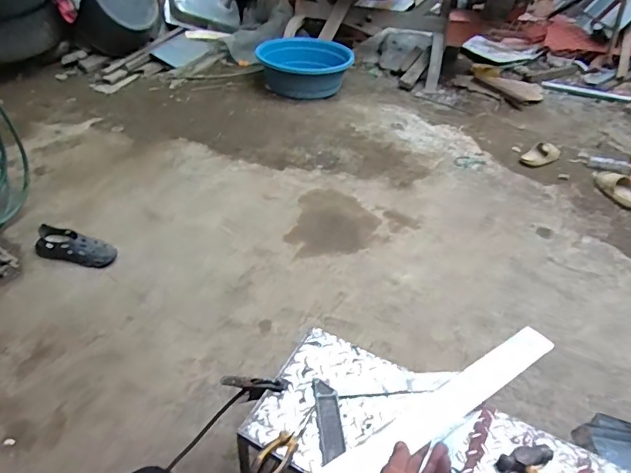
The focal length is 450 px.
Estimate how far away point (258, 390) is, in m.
0.923
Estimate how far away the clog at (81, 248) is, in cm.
154.9
